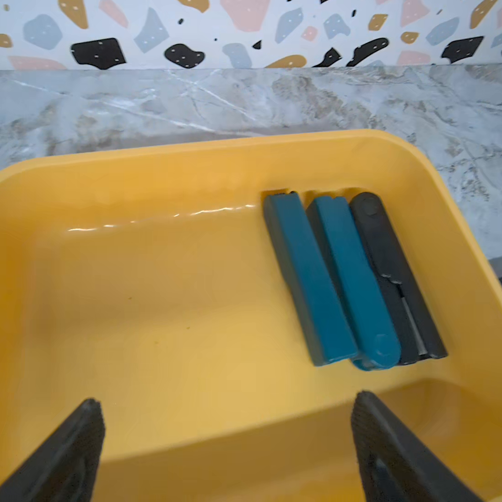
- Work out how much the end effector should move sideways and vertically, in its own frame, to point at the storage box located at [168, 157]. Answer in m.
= 0.039 to the left and 0.036 up
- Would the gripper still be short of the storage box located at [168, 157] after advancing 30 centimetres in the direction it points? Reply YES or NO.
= NO
